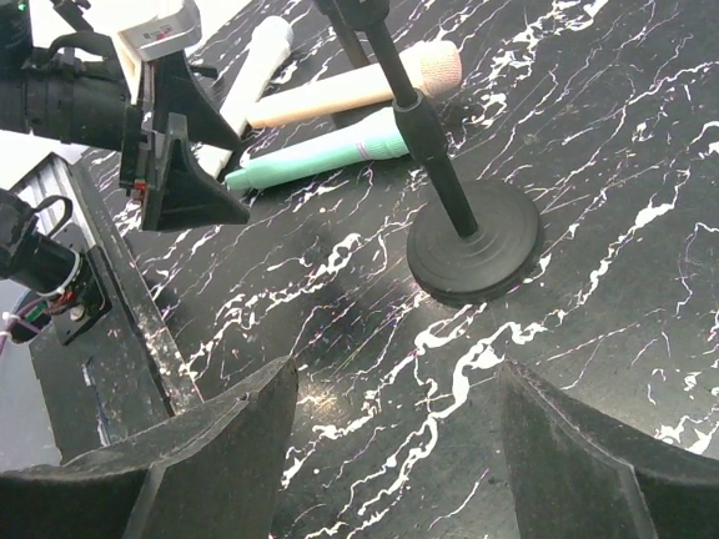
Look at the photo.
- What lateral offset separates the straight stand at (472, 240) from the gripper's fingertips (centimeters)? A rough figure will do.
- Just about 6cm to the right.
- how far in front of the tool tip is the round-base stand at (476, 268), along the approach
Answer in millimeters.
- Approximately 175mm.
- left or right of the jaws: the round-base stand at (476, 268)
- The round-base stand at (476, 268)? right.
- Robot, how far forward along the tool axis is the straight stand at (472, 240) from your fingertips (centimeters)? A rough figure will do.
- 20cm ahead.
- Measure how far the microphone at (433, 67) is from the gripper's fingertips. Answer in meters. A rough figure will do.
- Around 0.37m, I'd say.
